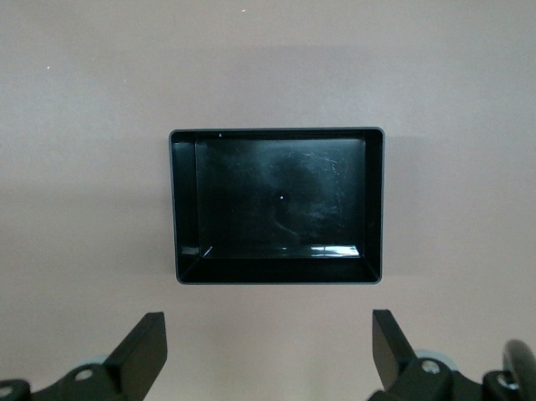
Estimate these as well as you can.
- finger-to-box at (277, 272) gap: 0.426m
